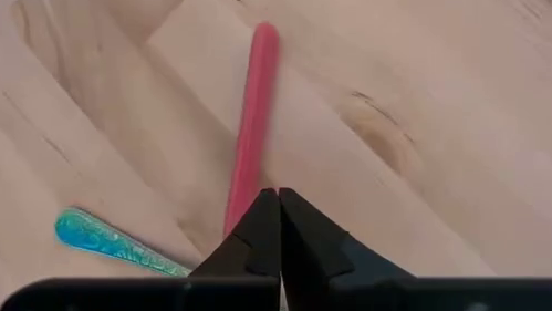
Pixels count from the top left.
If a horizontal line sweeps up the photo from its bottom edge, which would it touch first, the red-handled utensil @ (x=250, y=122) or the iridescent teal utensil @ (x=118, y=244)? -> The iridescent teal utensil.
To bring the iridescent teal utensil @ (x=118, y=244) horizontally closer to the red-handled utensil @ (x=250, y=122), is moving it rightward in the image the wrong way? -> No.
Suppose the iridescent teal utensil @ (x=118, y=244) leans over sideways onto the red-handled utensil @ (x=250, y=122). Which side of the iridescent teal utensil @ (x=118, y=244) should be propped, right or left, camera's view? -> Right.
